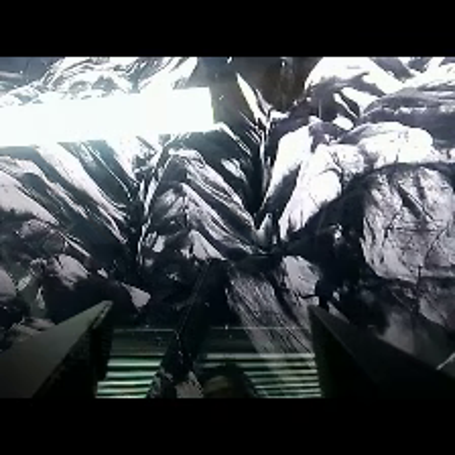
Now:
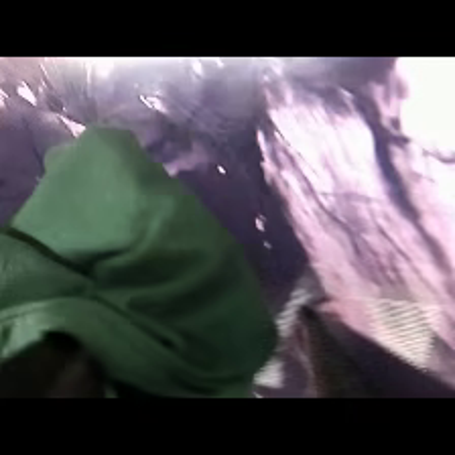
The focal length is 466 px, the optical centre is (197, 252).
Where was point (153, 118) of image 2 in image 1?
[168, 284]
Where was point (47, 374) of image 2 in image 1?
on the gripper
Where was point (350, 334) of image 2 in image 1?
on the gripper
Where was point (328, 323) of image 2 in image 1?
on the gripper
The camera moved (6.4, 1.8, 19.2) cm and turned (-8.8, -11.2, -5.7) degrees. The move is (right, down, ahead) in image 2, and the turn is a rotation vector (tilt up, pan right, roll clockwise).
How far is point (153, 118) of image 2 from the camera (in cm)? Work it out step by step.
In image 1: (168, 284)
Lens distortion: small
Without the rotation = (168, 284) rotated by (8.8, 11.2, 5.7) degrees = (260, 214)
Parallax in x = 260 - 153 = 107 px
Pixels from centre = 260 - 197 = 63 px
Depth = (focal length · move right - pixels from centre · move ahead) / parallax = (466 · 6.4 - 63 · 19.2) / 107 = (2982.4 - 1209.6) / 107 = 1772.8 / 107 = 16.6 cm
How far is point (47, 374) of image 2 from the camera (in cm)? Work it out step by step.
In image 1: it moves with the camera, so can't triangulate
Estimated depth ≈ 10.7 cm
